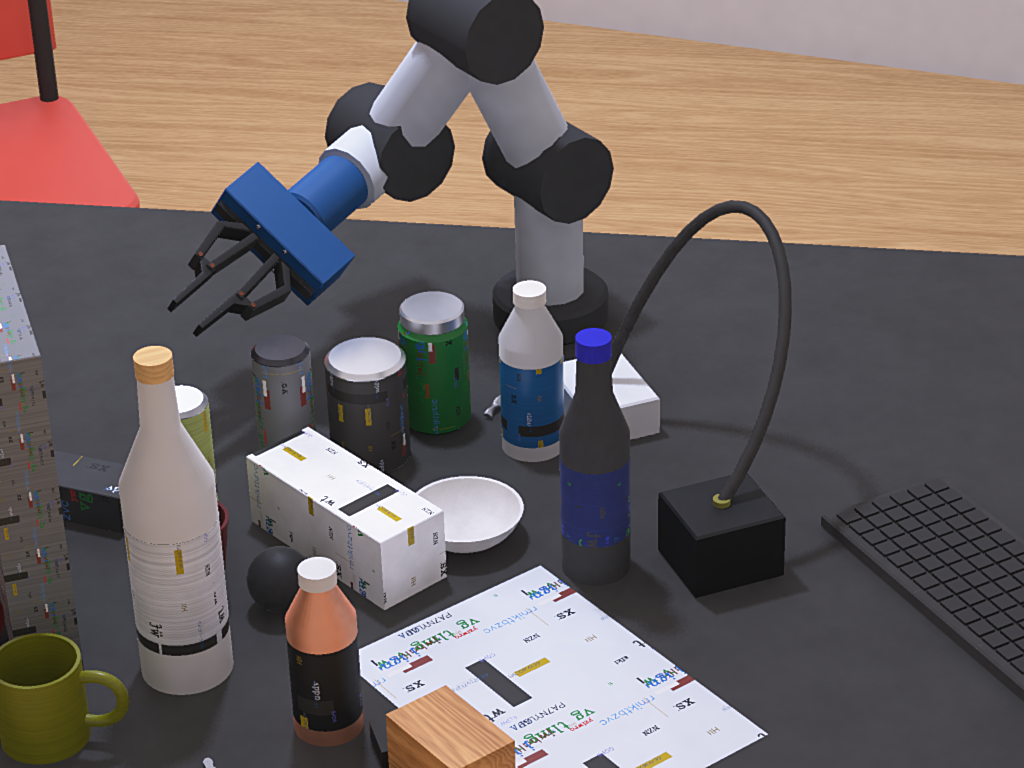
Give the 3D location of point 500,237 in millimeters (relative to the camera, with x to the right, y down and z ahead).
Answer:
(-12, -156, 2827)

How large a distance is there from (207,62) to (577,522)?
3.099 meters

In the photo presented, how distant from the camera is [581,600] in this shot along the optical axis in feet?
7.440

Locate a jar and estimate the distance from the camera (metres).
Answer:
(436, 362), 2.448 metres

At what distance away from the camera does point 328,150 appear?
2536 mm

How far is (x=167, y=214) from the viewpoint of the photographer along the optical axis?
289.2 cm

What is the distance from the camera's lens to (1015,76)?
5009 millimetres

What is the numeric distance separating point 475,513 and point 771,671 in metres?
0.337

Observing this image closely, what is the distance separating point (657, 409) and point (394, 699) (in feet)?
1.492

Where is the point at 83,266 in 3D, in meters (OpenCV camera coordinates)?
(-0.452, -0.124, 2.797)

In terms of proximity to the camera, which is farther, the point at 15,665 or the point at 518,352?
the point at 518,352

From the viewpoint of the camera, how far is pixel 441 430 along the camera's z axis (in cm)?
248.8

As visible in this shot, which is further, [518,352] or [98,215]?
[98,215]

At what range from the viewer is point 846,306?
268.4 centimetres

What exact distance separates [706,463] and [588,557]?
0.220 meters

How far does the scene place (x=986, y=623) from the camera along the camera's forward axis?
2.197 m

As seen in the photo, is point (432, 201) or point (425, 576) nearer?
point (425, 576)

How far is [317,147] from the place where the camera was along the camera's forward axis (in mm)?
4861

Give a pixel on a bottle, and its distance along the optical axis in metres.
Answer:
[323, 658], 2.064 metres
